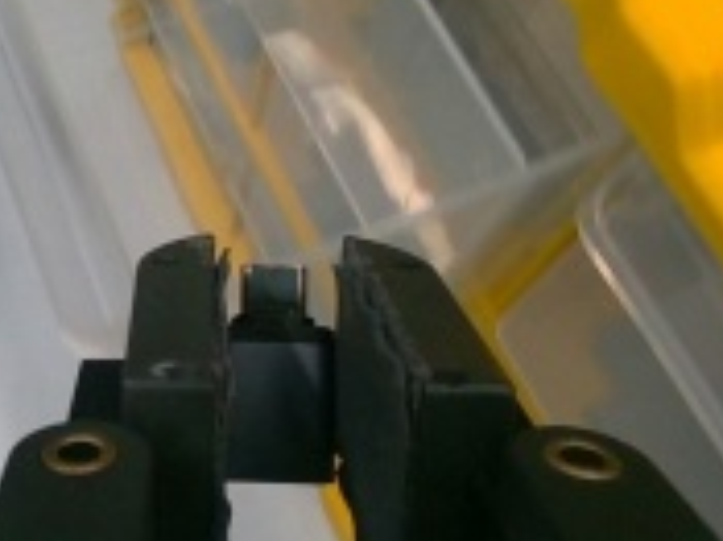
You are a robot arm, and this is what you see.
Give the depth of the point at (179, 452) relative to the camera. In m, please. Round it. Depth: 0.07 meters.
Estimate the extra distance from the camera to the point at (105, 39) compared with the point at (460, 419). In m, please. Round it. That's about 0.42 meters.
Report the depth value at the point at (130, 530). In m, please. Round it. I'd say 0.06 meters.
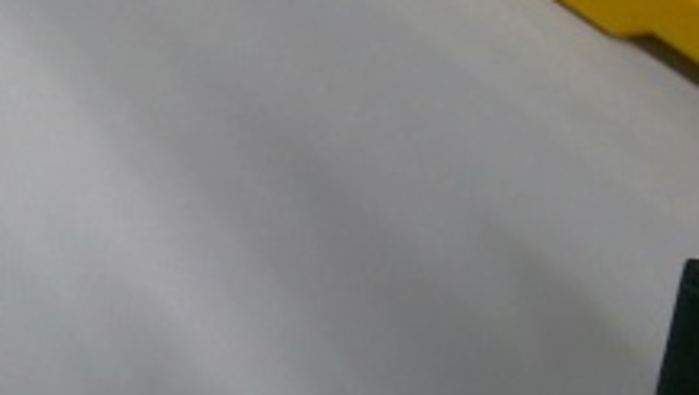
Give the depth of the point at (121, 280) relative to the camera. In m, please. Round it. Depth: 0.16 meters.
Report the depth value at the point at (63, 169). In m, please. Round it. I'd say 0.17 meters.
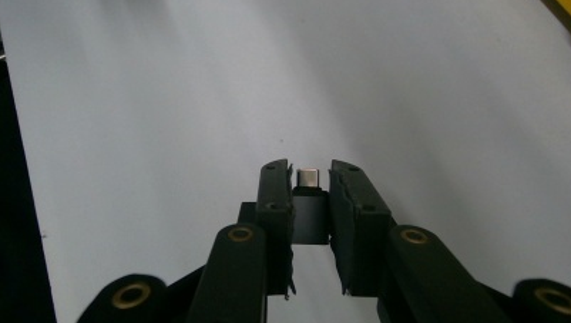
Give the depth of the point at (560, 104) relative to the camera. In m, please. Round it. Depth: 0.15 meters.
Report the depth value at the point at (57, 289). In m, please. Round it. I'd say 0.14 meters.
